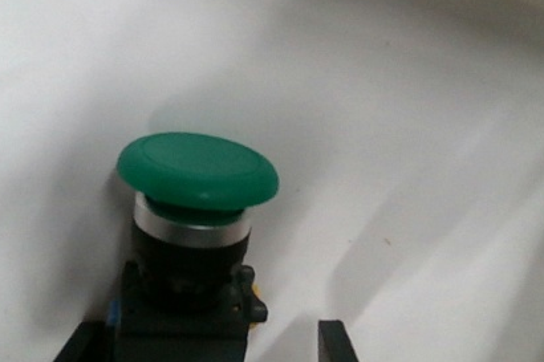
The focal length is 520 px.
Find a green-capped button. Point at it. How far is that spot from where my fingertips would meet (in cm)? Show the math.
Where the fingertips would meet: pixel (212, 341), depth: about 16.4 cm
Green-capped button: pixel (194, 171), depth: about 11.8 cm
Forward = object depth - fingertip depth = 11.8 - 16.4 = -4.6 cm
Right of the fingertips: about -0.1 cm
Down from the fingertips: about -5.6 cm
Distance = sqrt(forward^2 + right^2 + down^2) = sqrt((-4.6)^2 + (-0.1)^2 + (-5.6)^2) = 7.2 cm
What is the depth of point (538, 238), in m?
0.17
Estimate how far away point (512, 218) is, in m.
0.17
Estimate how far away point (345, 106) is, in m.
0.15
